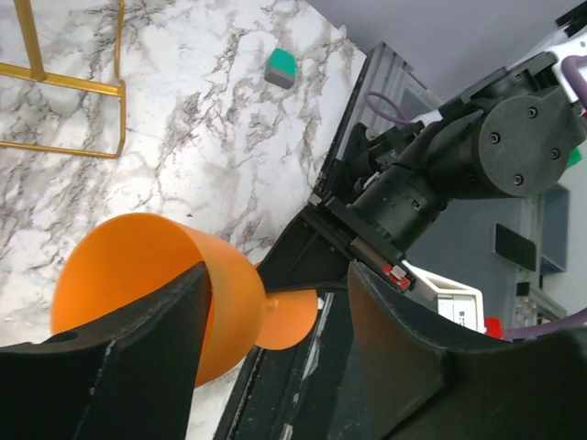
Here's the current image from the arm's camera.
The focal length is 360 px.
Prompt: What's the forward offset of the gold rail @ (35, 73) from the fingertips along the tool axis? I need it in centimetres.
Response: 24.1 centimetres.

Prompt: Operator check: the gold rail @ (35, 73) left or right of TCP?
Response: Left.

